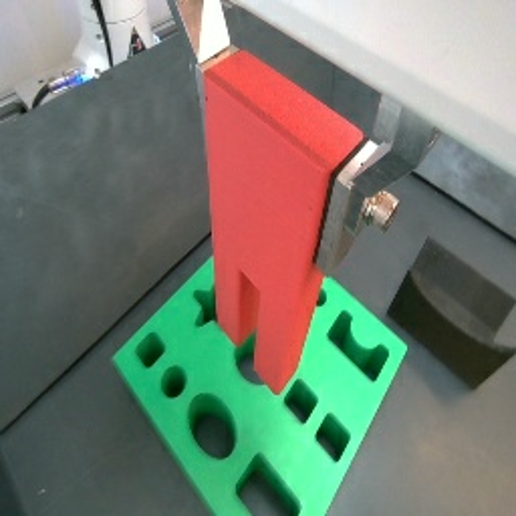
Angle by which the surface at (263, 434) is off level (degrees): 1 deg
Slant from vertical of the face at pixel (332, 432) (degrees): 4 deg
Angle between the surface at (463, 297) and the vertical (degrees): 57 deg
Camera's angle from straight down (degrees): 40 deg
